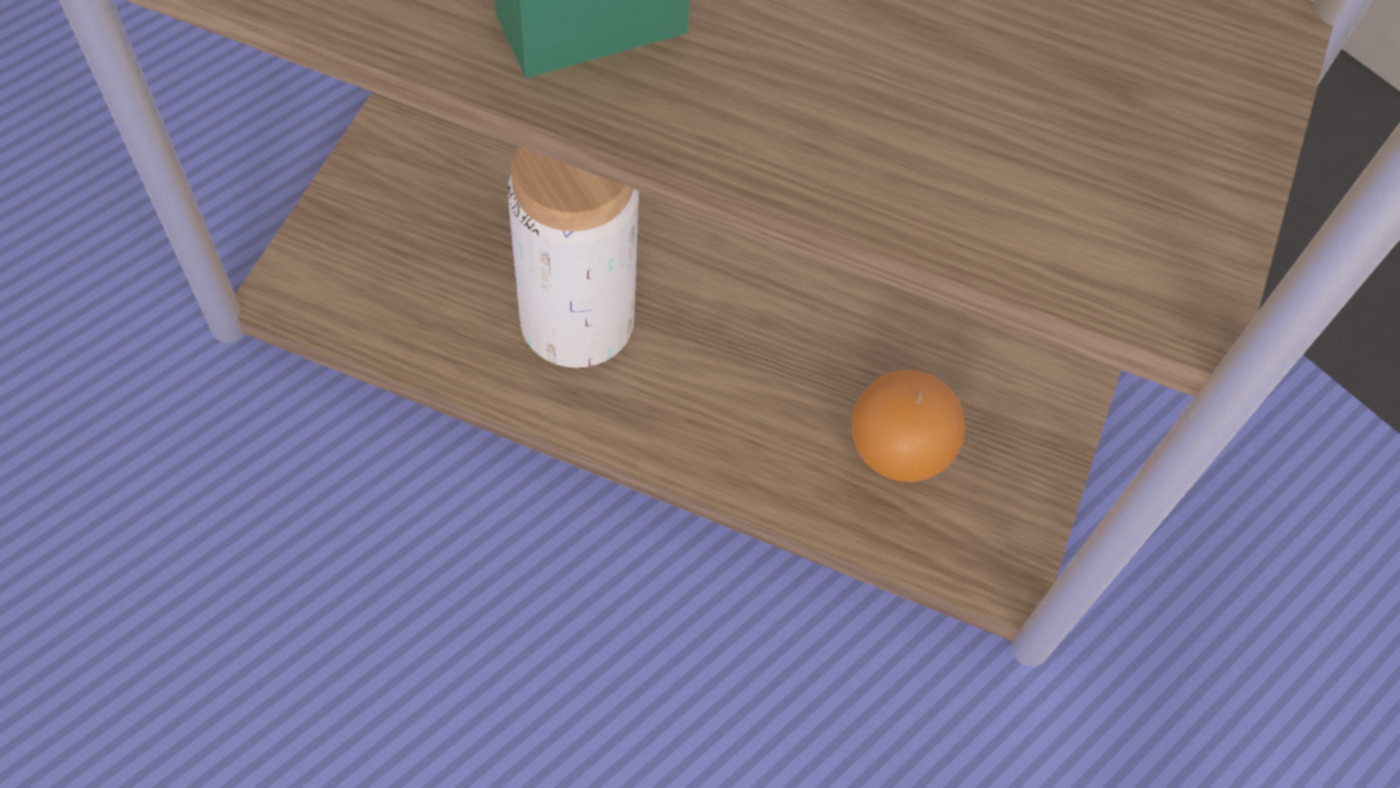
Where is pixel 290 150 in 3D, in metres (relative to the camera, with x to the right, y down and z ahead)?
(-0.255, -0.152, 0.914)

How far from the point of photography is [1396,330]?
201.9 centimetres

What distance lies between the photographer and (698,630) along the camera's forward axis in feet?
2.563

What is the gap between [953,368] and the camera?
2.781 ft

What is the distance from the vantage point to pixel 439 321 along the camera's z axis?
84.3 cm

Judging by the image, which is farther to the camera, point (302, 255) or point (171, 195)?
point (302, 255)

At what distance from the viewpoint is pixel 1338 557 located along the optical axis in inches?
32.41

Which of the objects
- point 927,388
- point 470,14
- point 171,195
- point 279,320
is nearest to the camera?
point 470,14

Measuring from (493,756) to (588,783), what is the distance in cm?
5.0

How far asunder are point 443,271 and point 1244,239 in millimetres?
467

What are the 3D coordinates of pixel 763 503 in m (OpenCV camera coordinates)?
(0.035, 0.060, 0.800)

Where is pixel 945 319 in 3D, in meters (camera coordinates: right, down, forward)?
(0.144, -0.044, 0.863)

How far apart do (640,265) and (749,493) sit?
15.9 centimetres

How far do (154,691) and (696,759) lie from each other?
27.9 centimetres

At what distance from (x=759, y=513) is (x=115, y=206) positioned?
0.434 metres

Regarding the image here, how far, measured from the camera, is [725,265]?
87.2 centimetres

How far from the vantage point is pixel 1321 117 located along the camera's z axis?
7.191 ft

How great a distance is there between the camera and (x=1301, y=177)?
7.007 ft

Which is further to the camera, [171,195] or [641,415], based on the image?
[641,415]

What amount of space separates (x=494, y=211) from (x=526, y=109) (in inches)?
12.50

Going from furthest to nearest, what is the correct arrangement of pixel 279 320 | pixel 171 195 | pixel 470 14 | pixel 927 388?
pixel 279 320, pixel 927 388, pixel 171 195, pixel 470 14

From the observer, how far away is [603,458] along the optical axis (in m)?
0.807

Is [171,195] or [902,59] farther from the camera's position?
[171,195]
